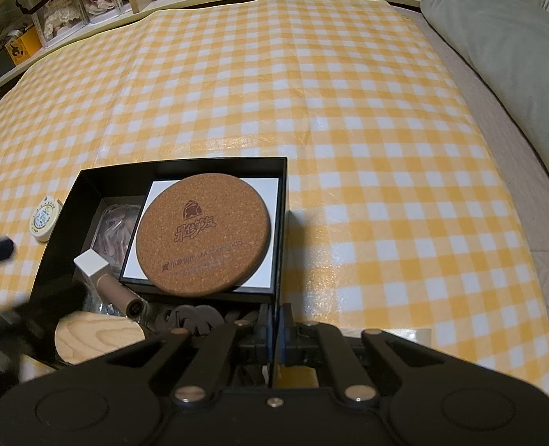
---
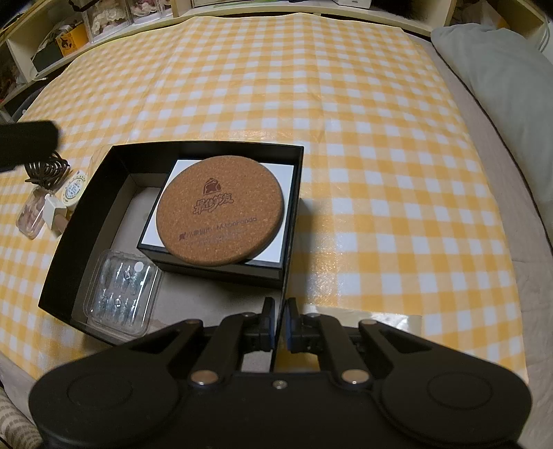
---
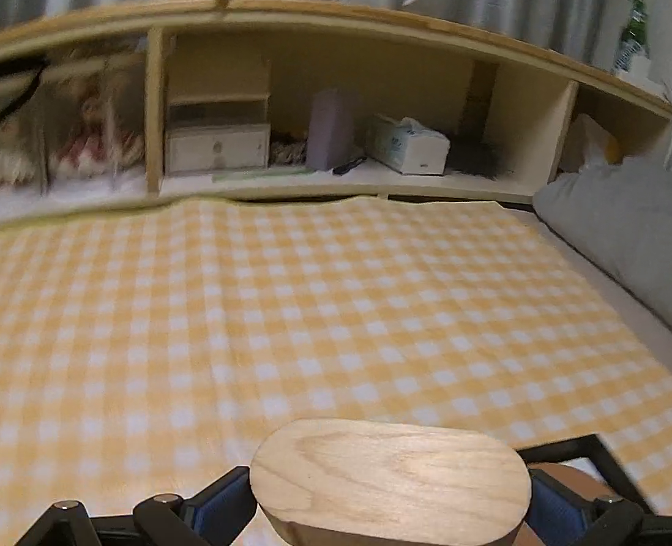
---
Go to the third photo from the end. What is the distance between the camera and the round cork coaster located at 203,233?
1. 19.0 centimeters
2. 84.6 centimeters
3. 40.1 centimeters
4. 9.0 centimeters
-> 1. 19.0 centimeters
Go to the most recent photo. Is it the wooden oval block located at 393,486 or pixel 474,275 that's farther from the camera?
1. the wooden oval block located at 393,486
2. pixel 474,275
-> 2. pixel 474,275
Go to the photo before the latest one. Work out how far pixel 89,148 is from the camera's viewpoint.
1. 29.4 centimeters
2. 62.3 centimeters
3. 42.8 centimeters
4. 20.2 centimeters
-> 1. 29.4 centimeters
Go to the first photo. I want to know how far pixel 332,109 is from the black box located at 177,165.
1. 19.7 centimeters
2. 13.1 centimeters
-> 1. 19.7 centimeters
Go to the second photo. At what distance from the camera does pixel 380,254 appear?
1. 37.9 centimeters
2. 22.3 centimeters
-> 2. 22.3 centimeters
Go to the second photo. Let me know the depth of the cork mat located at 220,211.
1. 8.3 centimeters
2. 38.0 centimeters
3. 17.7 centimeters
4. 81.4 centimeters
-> 3. 17.7 centimeters
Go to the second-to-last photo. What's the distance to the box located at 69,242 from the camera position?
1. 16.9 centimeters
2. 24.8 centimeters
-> 1. 16.9 centimeters
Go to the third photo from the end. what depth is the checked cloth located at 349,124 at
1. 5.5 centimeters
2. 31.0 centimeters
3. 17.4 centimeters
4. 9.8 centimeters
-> 2. 31.0 centimeters
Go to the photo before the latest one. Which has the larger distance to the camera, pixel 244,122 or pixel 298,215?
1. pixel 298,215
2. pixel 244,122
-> 2. pixel 244,122
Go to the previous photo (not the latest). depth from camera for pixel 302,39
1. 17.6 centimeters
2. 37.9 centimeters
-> 2. 37.9 centimeters
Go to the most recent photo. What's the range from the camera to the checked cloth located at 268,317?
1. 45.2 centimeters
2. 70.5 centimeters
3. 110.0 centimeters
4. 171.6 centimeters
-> 1. 45.2 centimeters
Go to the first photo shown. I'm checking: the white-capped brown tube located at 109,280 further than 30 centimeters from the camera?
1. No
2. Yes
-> 1. No
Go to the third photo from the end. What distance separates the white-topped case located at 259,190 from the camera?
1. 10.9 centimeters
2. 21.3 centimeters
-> 2. 21.3 centimeters
